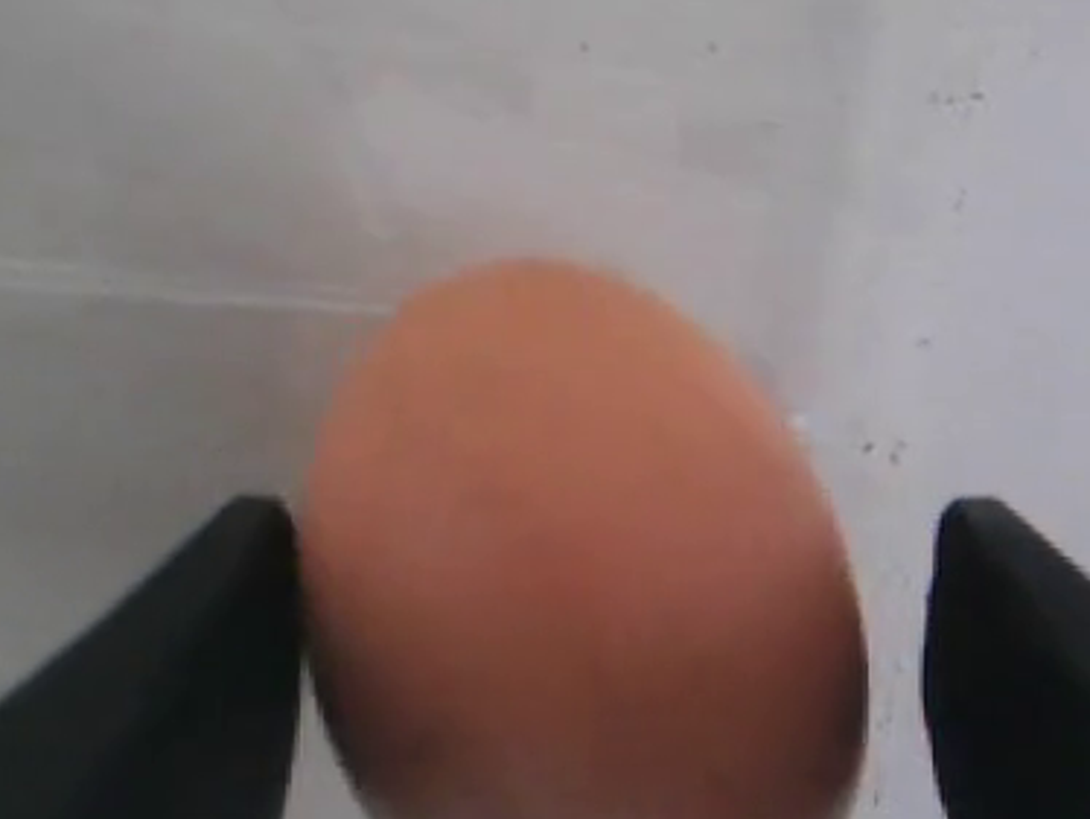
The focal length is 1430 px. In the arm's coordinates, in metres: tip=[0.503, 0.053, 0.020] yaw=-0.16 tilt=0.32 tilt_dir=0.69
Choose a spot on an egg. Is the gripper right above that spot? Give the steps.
Egg: at (587, 616)
Where the gripper would land: (630, 597)
Offset right in the picture ≈ -0.008 m
Offset up in the picture ≈ 0.008 m
Picture right, in the arm's axes = (cos(yaw), sin(yaw)) = (cos(-0.16), sin(-0.16)) = (0.987, -0.159)
Picture up, in the arm's axes = (-sin(yaw), cos(yaw)) = (0.159, 0.987)
Move = offset right × picture right + offset up × picture up = -0.008 × (0.987, -0.159) + 0.008 × (0.159, 0.987) = (-0.007, 0.009) m
Target = tip + move = (0.503, 0.053) + (-0.007, 0.009) = (0.496, 0.062) m
Length of the move = √((-0.007)² + 0.009²) = 0.011 m
Lined up (within 0.02 m)? 0.011 < 0.02, so yes
